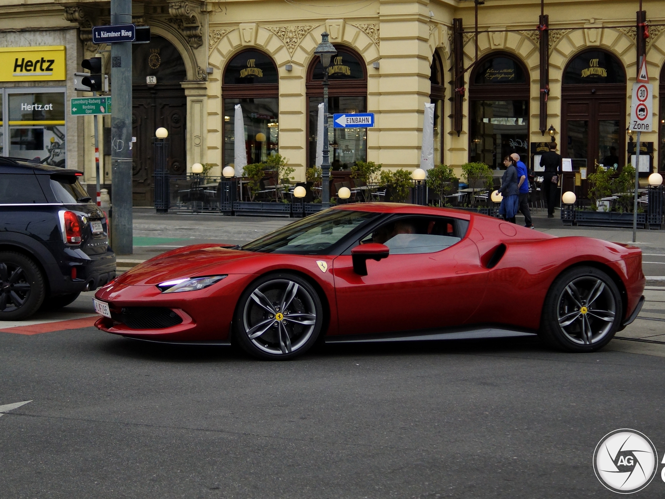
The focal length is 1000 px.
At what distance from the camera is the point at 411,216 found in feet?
26.1

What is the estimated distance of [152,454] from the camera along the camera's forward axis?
5.04m

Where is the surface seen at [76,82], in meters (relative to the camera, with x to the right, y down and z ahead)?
(-4.20, -2.75, 16.41)

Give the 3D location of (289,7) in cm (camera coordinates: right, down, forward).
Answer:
(-122, -679, 2809)

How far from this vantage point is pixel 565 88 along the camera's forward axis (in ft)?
94.0

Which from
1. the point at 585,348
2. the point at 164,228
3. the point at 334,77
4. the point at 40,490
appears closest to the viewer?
the point at 40,490

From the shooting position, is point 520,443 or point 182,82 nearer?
point 520,443

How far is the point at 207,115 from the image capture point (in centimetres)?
2898

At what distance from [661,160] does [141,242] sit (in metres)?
16.0

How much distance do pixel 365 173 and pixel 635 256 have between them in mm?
17791

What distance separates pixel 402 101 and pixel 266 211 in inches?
191

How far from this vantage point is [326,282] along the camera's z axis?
751cm

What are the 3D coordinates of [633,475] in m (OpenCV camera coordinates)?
(1.44, 1.09, 4.85)

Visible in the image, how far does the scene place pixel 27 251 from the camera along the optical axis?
950 cm

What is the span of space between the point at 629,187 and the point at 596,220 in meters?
1.01

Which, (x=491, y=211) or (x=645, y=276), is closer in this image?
(x=645, y=276)

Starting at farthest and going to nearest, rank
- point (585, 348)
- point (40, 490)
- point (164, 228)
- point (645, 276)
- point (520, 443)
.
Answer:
point (164, 228) > point (645, 276) > point (585, 348) > point (520, 443) > point (40, 490)

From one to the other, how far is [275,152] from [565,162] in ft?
26.8

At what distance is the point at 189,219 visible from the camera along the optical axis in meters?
24.8

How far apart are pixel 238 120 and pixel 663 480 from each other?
2392 centimetres

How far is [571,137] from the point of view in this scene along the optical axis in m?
28.8

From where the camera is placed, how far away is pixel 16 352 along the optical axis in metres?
7.84
